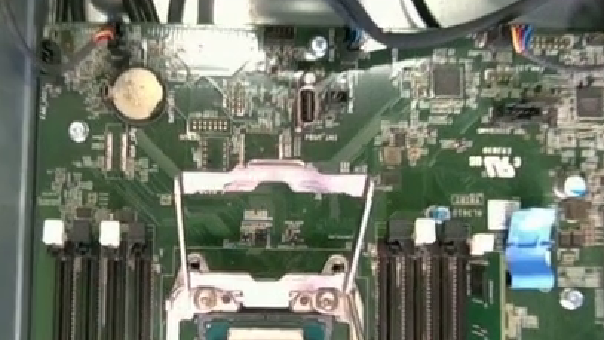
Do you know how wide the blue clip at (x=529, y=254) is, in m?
0.017 meters
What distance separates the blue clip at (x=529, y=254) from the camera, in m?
0.228 meters
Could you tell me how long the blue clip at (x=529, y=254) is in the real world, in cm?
3.1 centimeters
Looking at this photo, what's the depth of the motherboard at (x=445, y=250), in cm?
22.0 centimeters
